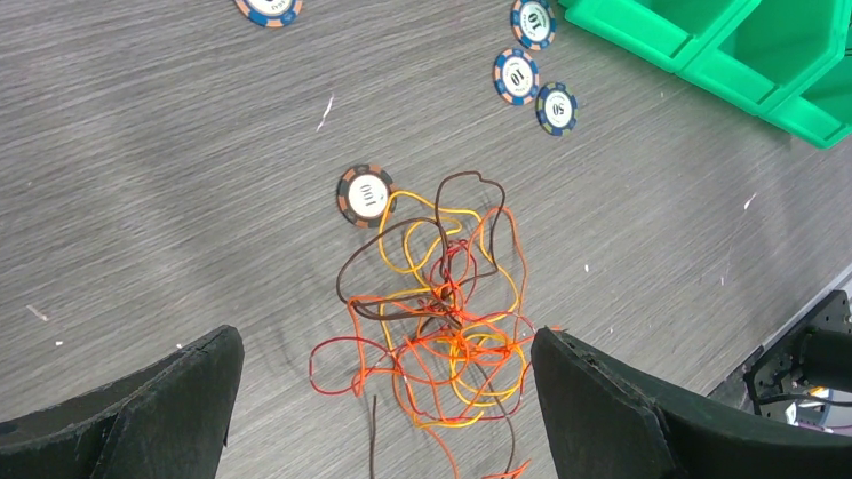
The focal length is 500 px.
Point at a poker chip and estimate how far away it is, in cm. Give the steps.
Pixel: (516, 69)
Endpoints: (516, 48), (516, 104)
Size in pixels = 104 − 48 = 56 px
Actual size ≈ 4.0 cm
Distance from the camera = focal length × actual size / size in pixels = 500 × 4.0 / 56 = 35.7 cm
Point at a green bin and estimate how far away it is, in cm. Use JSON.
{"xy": [665, 29], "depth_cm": 36.6}
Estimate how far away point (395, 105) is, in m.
0.32
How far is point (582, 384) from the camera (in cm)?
11.0
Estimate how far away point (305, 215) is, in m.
0.30
